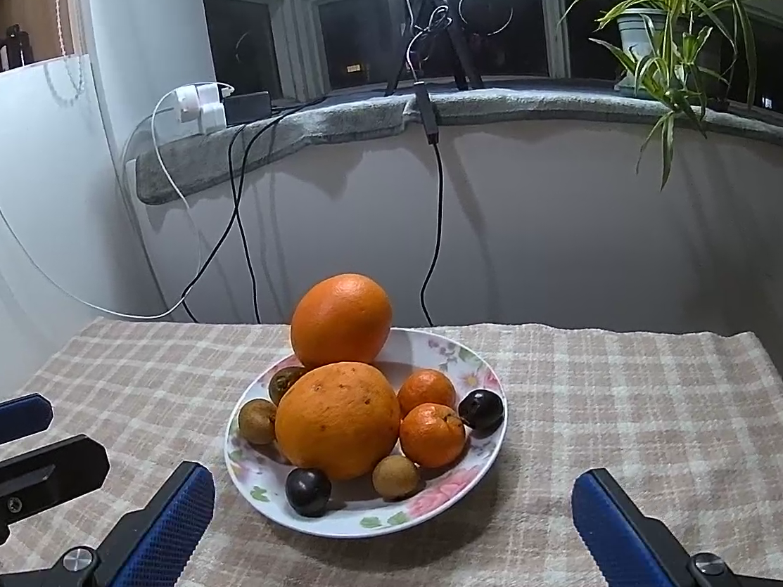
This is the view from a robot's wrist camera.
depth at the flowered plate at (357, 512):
8.6 inches
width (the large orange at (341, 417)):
2.8 inches
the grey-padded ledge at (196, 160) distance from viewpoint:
19.6 inches
